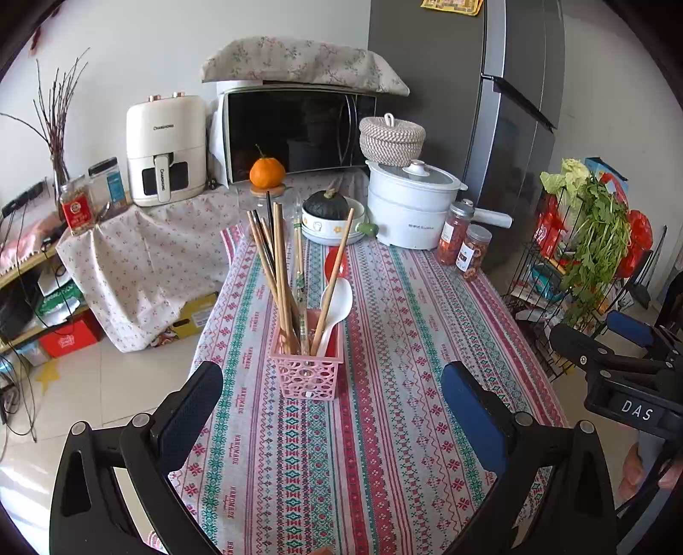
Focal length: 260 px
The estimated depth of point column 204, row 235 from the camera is 68.2 centimetres.
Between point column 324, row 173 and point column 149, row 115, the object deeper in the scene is point column 324, row 173.
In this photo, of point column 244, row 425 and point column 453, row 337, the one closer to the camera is point column 244, row 425.
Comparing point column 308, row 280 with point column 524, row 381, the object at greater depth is point column 308, row 280.
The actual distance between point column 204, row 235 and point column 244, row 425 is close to 57.7 centimetres.
